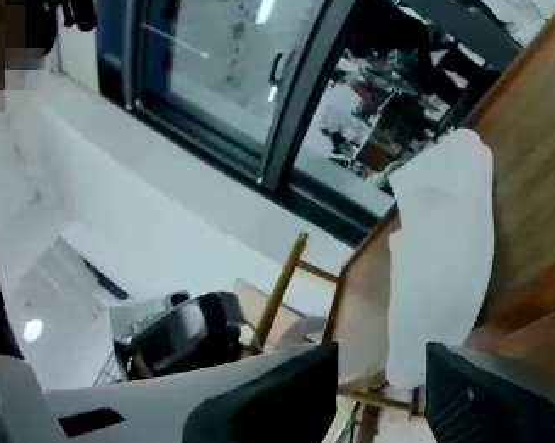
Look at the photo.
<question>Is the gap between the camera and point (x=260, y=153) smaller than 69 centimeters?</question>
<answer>nope</answer>
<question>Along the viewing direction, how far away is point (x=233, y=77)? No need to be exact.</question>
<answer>roughly 93 centimeters</answer>
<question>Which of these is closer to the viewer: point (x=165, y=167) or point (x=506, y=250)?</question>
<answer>point (x=506, y=250)</answer>
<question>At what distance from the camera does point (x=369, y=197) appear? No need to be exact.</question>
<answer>roughly 122 centimeters</answer>
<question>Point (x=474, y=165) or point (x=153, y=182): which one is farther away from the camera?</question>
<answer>point (x=153, y=182)</answer>
